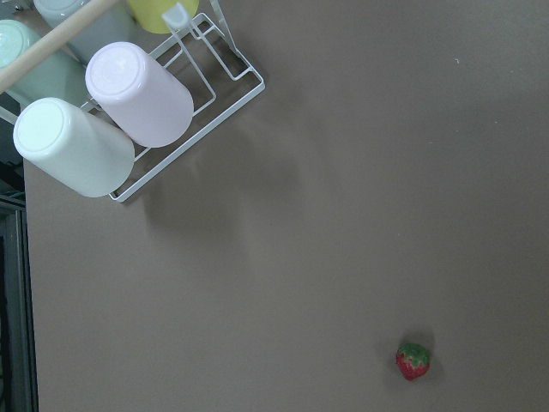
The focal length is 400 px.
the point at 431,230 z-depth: 0.424 metres
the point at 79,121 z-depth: 0.328 metres
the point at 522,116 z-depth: 0.436 metres
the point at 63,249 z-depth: 0.472 metres
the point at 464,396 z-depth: 0.388 metres
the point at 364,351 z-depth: 0.408 metres
